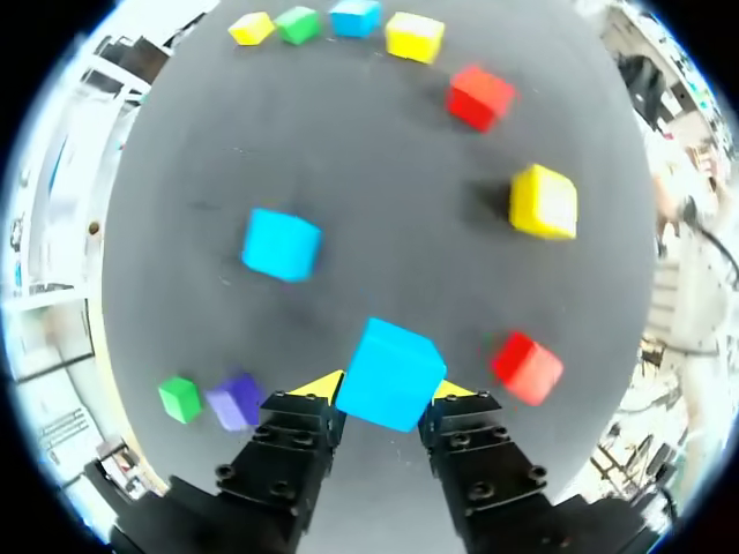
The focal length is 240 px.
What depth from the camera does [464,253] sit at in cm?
13.8

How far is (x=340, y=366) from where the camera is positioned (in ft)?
0.488

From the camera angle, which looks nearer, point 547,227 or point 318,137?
point 547,227

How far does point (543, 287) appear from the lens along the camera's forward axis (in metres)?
0.136

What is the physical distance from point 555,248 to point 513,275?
40 millimetres

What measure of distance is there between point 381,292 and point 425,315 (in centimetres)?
3.0

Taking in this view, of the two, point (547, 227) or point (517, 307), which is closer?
point (547, 227)

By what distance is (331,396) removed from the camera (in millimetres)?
82

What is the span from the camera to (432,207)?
13.7cm

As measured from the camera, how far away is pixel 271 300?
149mm

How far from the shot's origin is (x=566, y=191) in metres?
0.101

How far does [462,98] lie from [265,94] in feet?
0.501

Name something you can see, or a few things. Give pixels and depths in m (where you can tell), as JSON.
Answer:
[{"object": "purple cube", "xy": [237, 399], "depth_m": 0.128}, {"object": "green cube", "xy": [179, 398]}, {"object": "blue cube", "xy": [392, 372], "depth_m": 0.077}]

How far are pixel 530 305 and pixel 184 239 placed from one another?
0.267 m

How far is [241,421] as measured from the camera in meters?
0.127

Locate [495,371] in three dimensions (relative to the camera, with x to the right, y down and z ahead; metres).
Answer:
(0.072, 0.056, 0.133)

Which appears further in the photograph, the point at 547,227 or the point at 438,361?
the point at 547,227

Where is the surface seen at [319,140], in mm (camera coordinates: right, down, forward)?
(-41, -94, 138)
